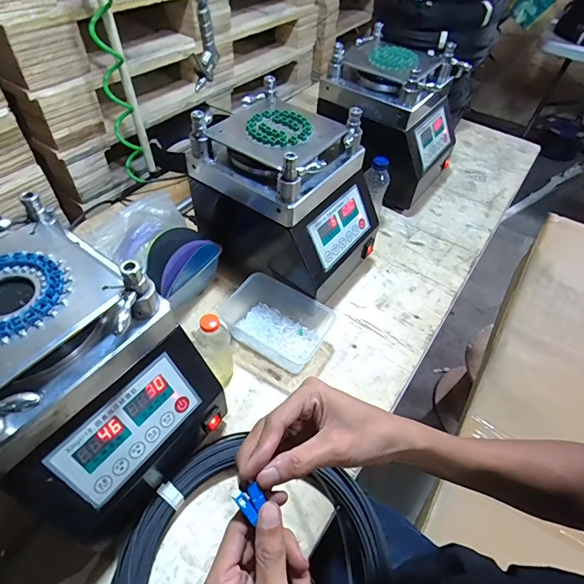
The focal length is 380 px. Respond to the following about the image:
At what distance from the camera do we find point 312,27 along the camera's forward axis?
127.4cm

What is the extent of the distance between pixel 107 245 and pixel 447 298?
638 mm

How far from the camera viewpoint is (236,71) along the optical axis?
112.2 centimetres

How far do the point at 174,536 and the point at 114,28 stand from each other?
885 millimetres

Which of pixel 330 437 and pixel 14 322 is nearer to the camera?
pixel 330 437

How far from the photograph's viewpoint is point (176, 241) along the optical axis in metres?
0.644

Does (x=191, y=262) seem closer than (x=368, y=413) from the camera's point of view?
No

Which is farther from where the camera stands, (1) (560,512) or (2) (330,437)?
(1) (560,512)

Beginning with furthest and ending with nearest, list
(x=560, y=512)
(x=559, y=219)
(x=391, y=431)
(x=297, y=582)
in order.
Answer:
(x=559, y=219) → (x=560, y=512) → (x=391, y=431) → (x=297, y=582)

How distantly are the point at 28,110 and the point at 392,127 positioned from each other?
0.754 metres

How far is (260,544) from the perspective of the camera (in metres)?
0.272

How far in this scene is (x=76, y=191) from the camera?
916 mm

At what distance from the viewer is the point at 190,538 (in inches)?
19.13

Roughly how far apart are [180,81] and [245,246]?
2.226 ft

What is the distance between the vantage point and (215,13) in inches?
40.02

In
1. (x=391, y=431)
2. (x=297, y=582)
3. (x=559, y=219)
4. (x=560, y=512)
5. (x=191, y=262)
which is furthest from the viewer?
(x=559, y=219)

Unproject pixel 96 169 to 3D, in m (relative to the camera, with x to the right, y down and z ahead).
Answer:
(-0.470, -0.294, 0.919)

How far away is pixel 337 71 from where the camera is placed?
804 mm

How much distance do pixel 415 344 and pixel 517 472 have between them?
35.7 cm

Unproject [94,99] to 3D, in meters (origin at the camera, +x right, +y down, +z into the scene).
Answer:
(-0.429, -0.418, 0.829)

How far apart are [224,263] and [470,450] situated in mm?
554

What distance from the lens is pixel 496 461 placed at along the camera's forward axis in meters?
0.344

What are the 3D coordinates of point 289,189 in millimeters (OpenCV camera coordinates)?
(-3, -145, 542)
